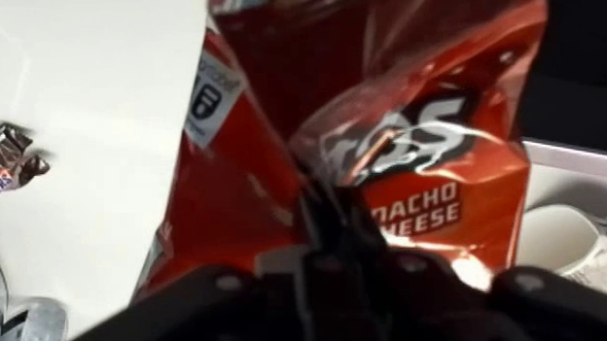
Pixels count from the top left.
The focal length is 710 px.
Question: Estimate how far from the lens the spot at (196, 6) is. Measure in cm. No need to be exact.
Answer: Around 37 cm.

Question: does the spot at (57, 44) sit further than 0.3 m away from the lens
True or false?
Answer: True.

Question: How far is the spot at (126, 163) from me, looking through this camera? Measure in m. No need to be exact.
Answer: Around 0.44 m.

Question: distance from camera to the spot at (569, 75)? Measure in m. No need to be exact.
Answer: Around 0.43 m.

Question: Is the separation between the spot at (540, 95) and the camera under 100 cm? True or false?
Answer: True.

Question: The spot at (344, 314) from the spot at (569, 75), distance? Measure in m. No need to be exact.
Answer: Around 0.36 m.

